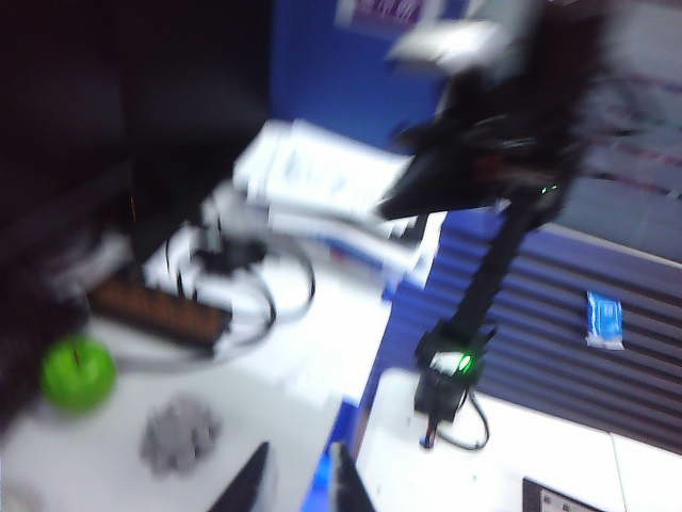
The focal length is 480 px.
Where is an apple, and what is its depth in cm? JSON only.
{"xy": [79, 368], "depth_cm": 56.2}
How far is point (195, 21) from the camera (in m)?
0.797
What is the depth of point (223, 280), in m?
0.815
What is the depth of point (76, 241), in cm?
82.7
